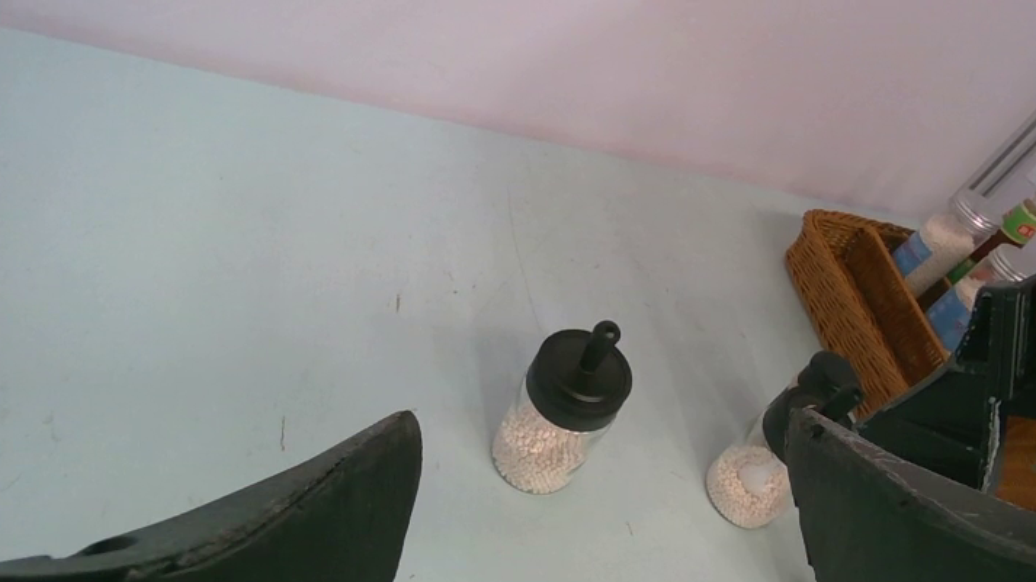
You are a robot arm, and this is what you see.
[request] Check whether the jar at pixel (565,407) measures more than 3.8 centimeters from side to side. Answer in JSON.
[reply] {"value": true}
